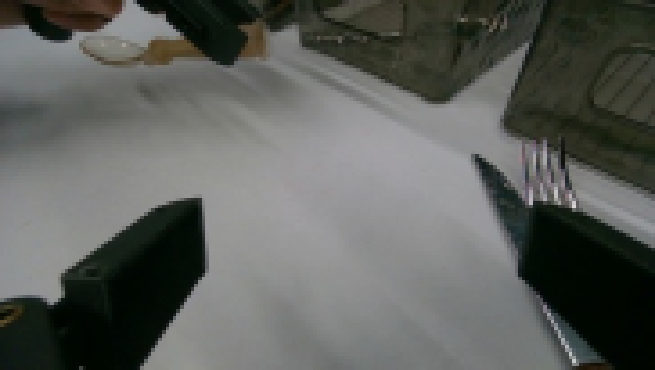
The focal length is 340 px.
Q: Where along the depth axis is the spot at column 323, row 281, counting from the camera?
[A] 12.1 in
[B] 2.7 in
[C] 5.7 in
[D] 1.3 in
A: [C]
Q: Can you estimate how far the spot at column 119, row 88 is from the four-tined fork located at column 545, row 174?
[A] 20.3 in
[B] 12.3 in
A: [B]
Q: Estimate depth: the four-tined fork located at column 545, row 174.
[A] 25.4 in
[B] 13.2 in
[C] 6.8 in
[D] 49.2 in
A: [C]
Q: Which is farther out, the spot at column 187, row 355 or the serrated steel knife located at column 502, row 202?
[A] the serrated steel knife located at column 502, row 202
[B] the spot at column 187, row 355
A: [A]
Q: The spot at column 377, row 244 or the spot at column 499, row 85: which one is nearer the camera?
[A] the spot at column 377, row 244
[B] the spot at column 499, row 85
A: [A]
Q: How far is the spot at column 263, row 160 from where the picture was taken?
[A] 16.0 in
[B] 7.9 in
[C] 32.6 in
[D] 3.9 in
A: [B]
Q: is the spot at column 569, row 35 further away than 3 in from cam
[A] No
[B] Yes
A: [B]
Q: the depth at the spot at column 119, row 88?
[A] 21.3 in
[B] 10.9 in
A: [B]
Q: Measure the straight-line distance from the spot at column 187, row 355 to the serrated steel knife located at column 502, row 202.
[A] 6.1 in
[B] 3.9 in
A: [A]
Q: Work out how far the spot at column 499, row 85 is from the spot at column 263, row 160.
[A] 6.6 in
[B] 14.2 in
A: [A]
